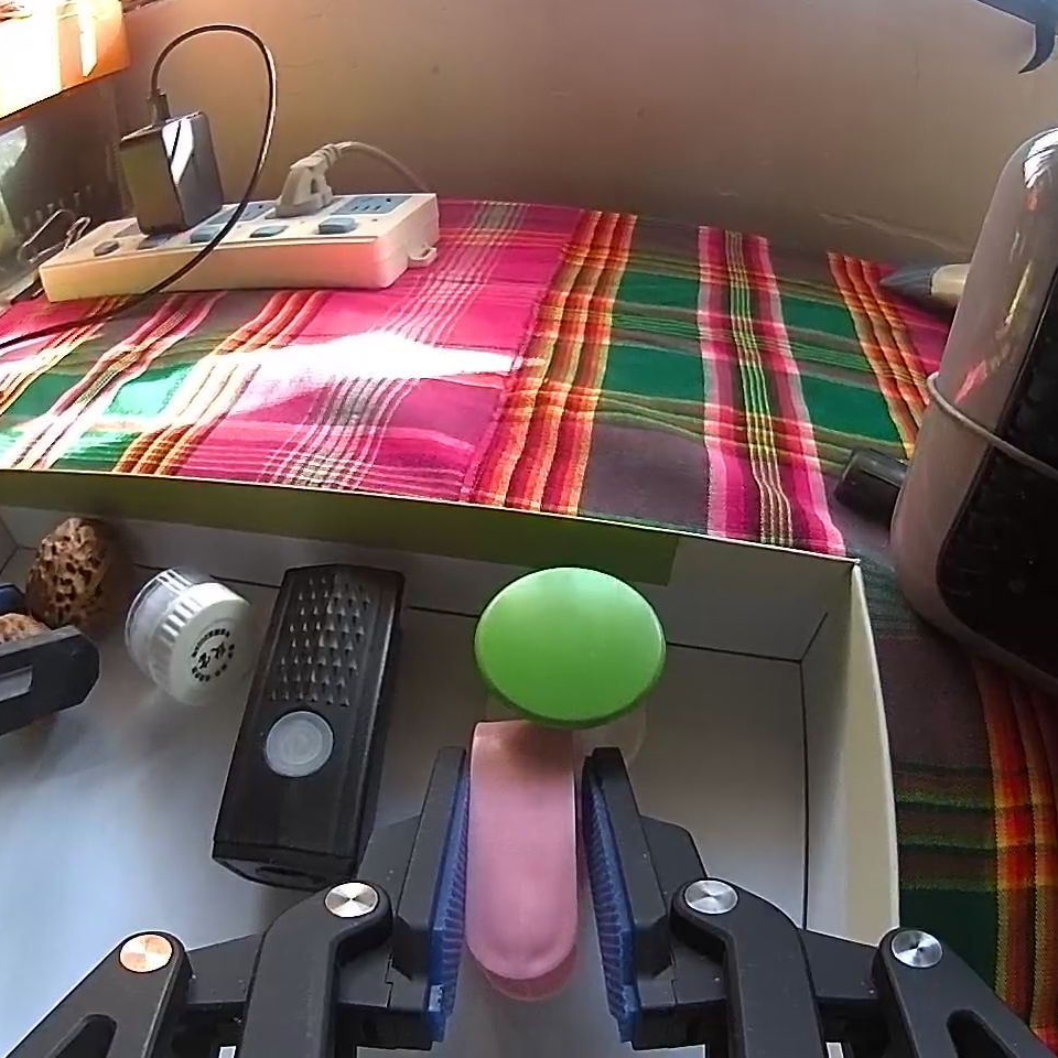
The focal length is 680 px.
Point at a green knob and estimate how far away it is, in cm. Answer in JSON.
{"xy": [567, 641], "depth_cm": 11.6}
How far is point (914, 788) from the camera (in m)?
0.129
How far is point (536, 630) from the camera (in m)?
0.118
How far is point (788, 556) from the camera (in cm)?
12.4
